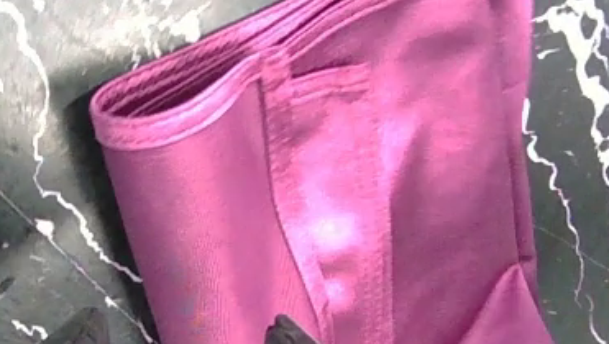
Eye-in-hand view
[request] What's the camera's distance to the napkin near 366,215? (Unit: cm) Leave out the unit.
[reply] 23.3
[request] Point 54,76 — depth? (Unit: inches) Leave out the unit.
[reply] 6.5
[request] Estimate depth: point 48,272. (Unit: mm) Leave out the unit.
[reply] 177
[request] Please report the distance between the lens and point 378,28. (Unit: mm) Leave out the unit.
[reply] 214
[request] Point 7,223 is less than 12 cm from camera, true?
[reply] no
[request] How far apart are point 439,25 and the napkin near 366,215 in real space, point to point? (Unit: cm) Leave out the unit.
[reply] 6.1
